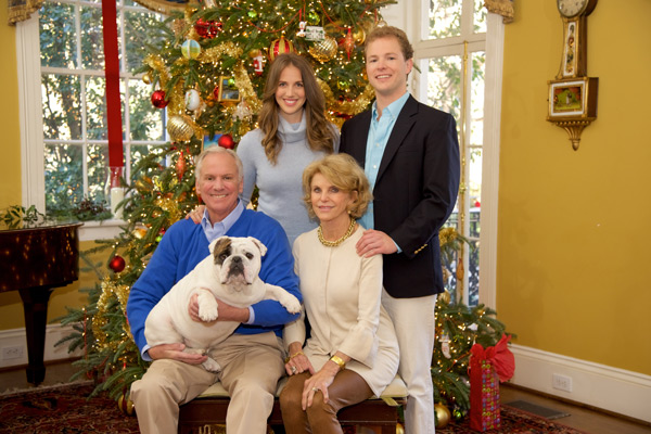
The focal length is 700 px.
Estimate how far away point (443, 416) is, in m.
3.752
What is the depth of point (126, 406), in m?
3.924
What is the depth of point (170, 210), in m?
3.715
